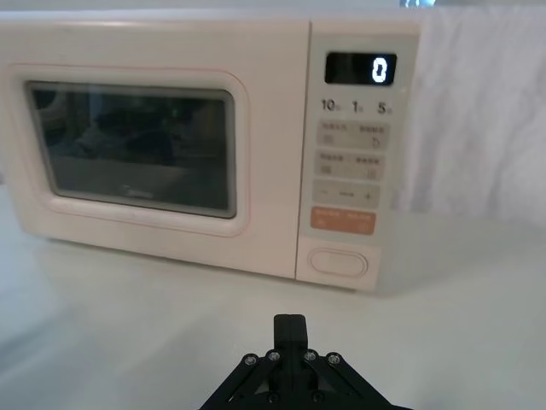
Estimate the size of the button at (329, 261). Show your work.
Actual size ≈ 5.6 cm
Edges: (309, 259), (367, 266)
Size in the image = √((367 − 309)² + (266 − 259)²) = 58 px
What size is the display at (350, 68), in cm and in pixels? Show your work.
Actual size ≈ 5.1 cm
Edges: (325, 68), (394, 69)
Size in the image = √((394 − 325)² + (69 − 68)²) = 69 px
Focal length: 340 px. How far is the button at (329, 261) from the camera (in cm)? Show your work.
Distance = focal length × actual size ÷ size in the image = 340 × 5.6 ÷ 58 = 32.8 cm
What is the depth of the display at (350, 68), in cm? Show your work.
Distance = focal length × actual size ÷ size in the image = 340 × 5.1 ÷ 69 = 25.1 cm
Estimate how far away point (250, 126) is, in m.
0.29
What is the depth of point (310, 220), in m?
0.31
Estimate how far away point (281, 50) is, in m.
0.26
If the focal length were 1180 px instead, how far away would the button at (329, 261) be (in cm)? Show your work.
Distance = focal length × actual size ÷ size in the image = 1180 × 5.6 ÷ 58 = 113.9 cm
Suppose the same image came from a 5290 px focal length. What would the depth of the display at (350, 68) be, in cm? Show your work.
Distance = focal length × actual size ÷ size in the image = 5290 × 5.1 ÷ 69 = 391.0 cm
